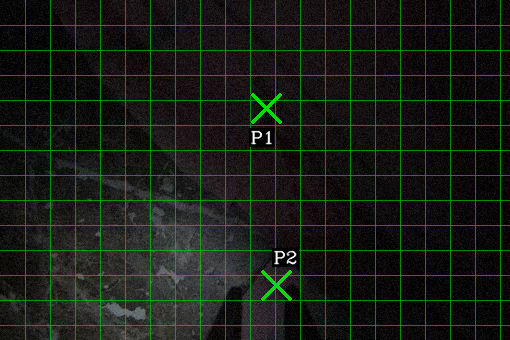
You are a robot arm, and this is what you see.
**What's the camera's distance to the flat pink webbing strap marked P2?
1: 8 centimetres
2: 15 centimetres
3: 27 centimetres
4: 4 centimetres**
2

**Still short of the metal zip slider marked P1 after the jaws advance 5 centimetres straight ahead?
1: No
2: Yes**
1

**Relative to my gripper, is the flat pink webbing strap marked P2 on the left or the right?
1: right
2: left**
1

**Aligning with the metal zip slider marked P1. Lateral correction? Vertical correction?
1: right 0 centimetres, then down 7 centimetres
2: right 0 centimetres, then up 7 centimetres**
2

